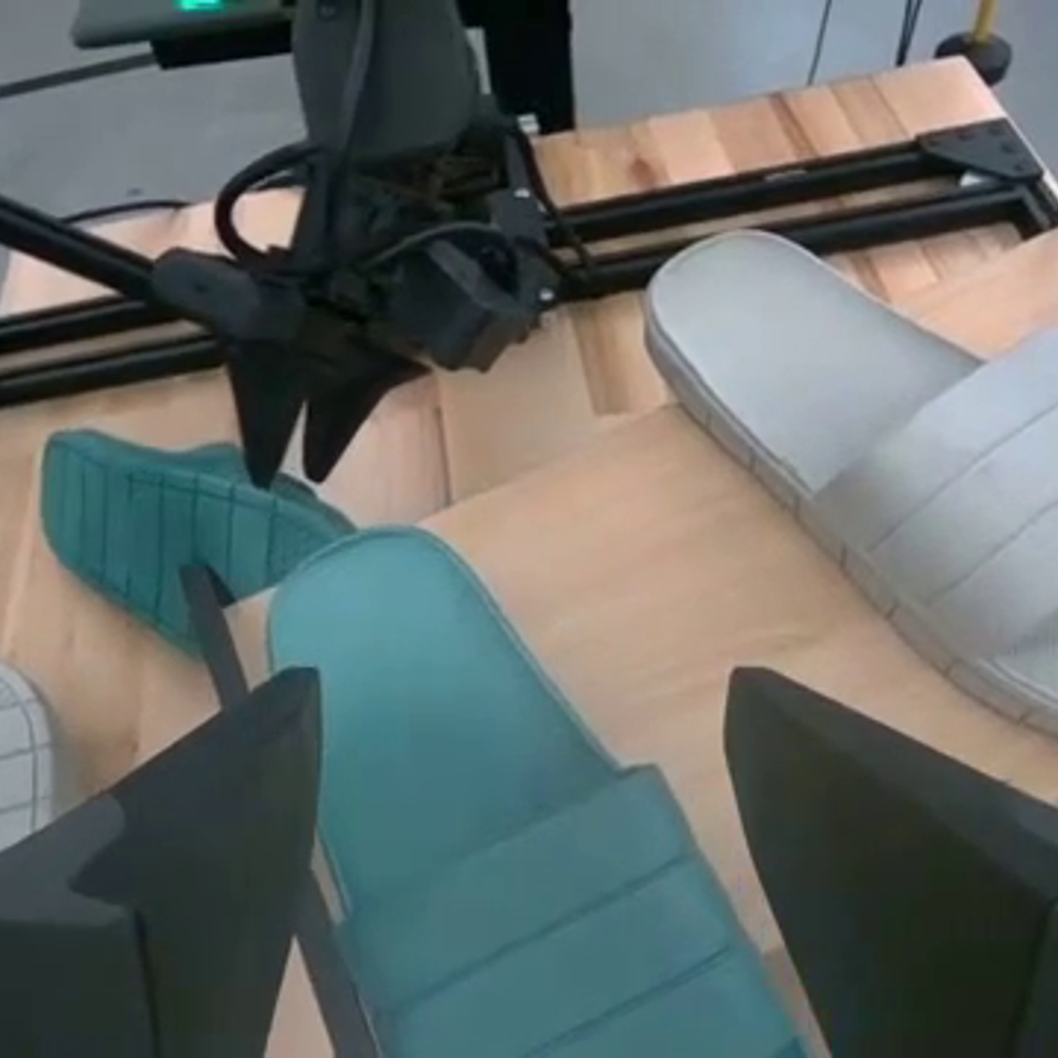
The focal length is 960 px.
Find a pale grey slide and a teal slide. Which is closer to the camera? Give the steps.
Pale grey slide: pixel (1000, 489), depth ~ 28.9 cm
Teal slide: pixel (545, 938), depth ~ 23.6 cm
Comparison: 23.6 < 28.9
Closer: teal slide
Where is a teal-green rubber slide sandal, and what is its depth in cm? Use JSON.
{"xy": [151, 509], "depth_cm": 51.5}
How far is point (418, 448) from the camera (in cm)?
59.1
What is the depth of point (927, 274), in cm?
60.5
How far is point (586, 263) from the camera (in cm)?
62.6
